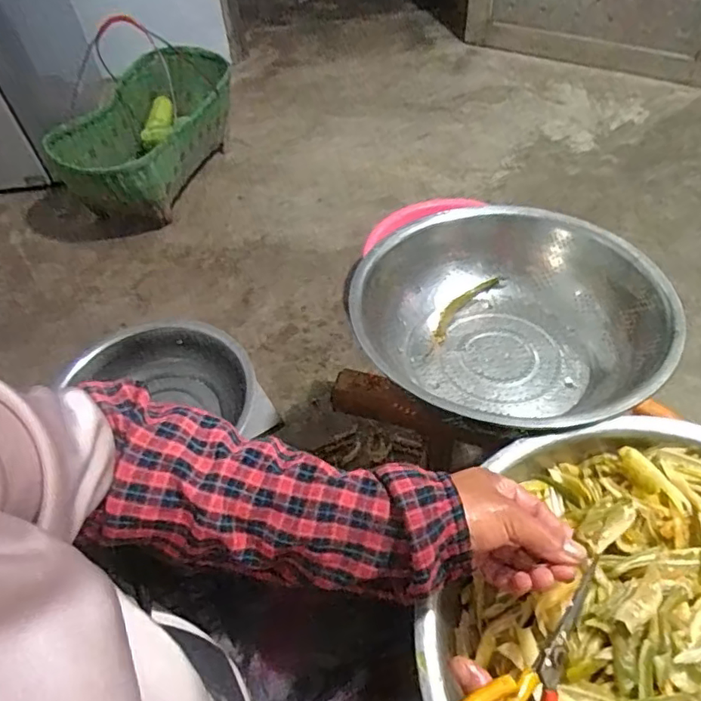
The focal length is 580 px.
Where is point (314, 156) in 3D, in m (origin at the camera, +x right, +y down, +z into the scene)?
(-0.099, -0.535, 1.588)

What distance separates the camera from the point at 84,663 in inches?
9.94

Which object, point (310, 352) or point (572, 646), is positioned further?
point (310, 352)

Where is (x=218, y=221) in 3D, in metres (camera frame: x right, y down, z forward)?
(-0.328, -0.321, 1.433)

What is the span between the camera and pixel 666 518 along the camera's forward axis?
0.454m

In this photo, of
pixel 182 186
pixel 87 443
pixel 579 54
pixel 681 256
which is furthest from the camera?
pixel 579 54

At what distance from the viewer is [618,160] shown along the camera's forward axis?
1567 millimetres

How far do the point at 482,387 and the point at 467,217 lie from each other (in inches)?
8.82

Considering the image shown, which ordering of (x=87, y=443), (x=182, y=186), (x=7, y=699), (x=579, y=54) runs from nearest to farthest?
1. (x=7, y=699)
2. (x=87, y=443)
3. (x=182, y=186)
4. (x=579, y=54)

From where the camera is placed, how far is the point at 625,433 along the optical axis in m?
0.511

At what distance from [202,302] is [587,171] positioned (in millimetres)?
1073

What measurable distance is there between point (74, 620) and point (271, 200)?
1.313m

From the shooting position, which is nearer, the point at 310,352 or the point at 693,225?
the point at 310,352

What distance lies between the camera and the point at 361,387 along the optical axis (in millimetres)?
665

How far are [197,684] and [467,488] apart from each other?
7.92 inches

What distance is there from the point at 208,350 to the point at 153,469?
508 millimetres

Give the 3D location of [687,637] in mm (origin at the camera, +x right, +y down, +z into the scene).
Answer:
(235, 199, 400)

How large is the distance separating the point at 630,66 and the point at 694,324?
1.158 metres

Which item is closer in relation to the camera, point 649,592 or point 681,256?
point 649,592

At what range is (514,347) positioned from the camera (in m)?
0.696

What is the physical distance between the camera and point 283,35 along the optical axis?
2.261 m

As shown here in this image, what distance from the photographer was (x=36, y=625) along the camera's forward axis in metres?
0.240

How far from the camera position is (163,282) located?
1.323 metres
